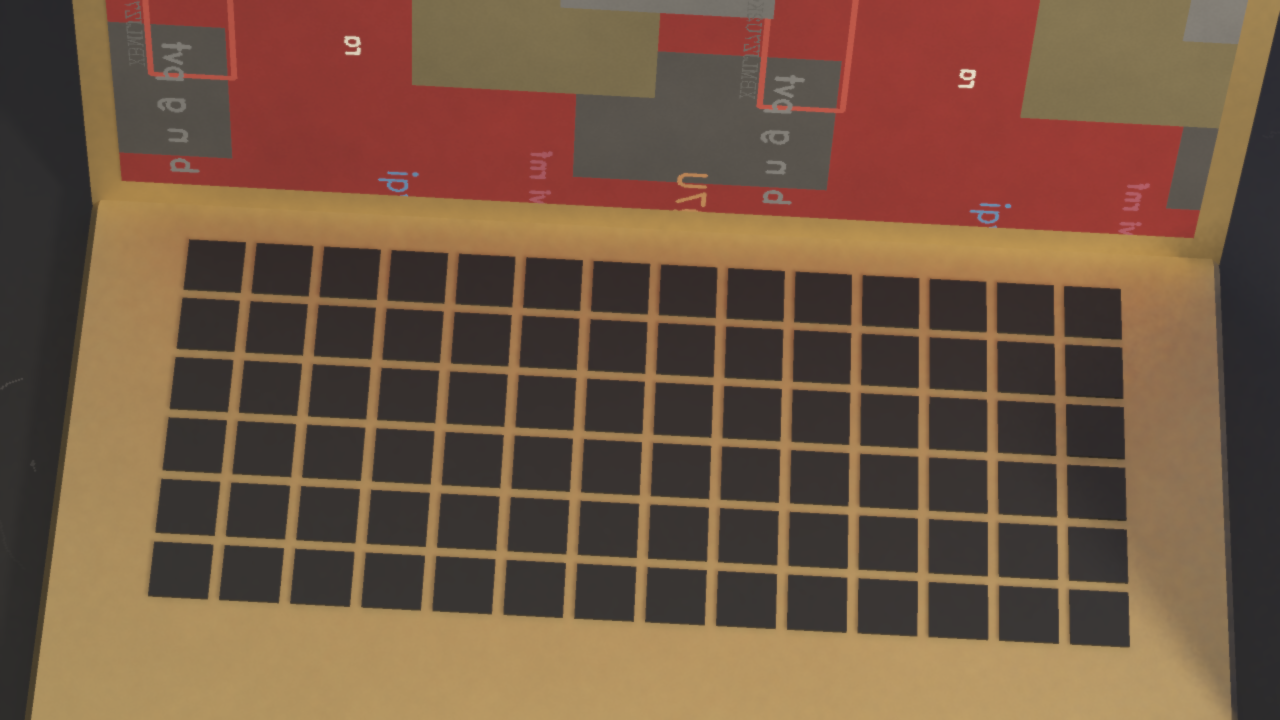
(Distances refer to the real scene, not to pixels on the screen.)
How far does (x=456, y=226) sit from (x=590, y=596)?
12.2 cm

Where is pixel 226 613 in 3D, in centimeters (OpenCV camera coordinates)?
(-11.0, 6.8, 100.2)

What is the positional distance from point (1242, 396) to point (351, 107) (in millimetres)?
263

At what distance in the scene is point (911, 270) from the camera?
3.483 ft

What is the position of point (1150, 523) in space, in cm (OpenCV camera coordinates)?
(13.9, 4.5, 102.5)

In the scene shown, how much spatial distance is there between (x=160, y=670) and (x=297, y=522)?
56 mm

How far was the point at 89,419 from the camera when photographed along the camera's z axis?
40.51 inches

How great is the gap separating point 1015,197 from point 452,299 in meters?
0.160

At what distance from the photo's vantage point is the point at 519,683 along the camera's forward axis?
0.995m

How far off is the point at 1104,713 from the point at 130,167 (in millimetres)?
309

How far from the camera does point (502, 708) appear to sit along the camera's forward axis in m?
0.991

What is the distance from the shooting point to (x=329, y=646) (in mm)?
998

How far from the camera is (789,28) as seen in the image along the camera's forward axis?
1.003 m

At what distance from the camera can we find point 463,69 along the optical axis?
101.9 cm

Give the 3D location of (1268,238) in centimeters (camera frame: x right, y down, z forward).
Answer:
(18.2, -3.5, 108.5)

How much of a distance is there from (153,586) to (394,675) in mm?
70

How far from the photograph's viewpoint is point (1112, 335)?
1052mm

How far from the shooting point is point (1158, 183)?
1.044 meters
